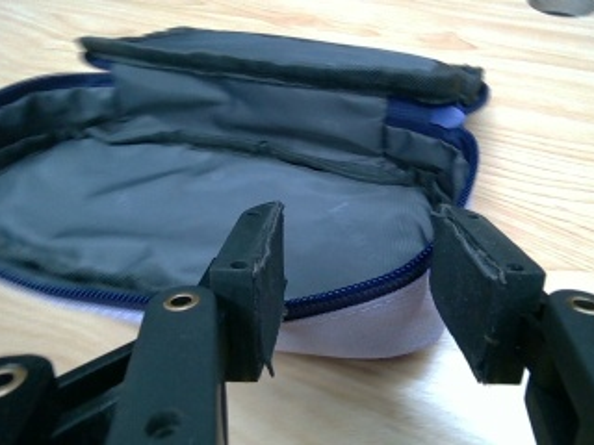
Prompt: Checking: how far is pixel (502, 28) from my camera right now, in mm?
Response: 273mm

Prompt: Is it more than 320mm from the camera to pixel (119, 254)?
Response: no

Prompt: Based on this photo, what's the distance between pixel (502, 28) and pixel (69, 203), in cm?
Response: 29.3cm

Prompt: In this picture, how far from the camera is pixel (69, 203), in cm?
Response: 20.3cm

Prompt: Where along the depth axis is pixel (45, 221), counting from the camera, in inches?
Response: 7.7in

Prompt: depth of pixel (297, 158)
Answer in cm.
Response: 20.6cm

